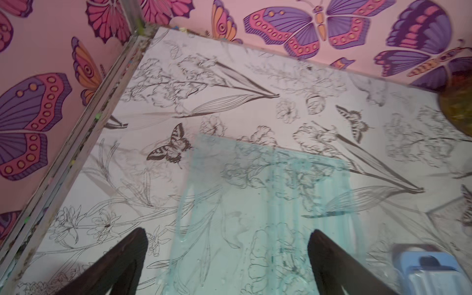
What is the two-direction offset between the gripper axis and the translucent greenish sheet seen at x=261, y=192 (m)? It's 0.060 metres to the right and 0.119 metres down.
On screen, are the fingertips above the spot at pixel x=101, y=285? Yes.
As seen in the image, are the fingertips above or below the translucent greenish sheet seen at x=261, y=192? The fingertips appear below the translucent greenish sheet seen at x=261, y=192 in the image.
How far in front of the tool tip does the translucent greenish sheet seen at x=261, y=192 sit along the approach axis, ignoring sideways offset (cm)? Approximately 16.9 centimetres.
